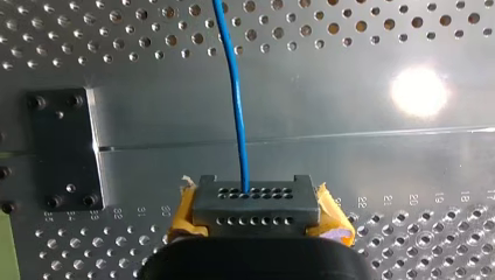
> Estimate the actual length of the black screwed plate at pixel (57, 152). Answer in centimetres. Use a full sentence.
The estimated length of the black screwed plate at pixel (57, 152) is 9.6 cm.
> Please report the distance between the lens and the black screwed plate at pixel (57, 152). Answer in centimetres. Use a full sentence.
The depth at the black screwed plate at pixel (57, 152) is 28.2 cm.
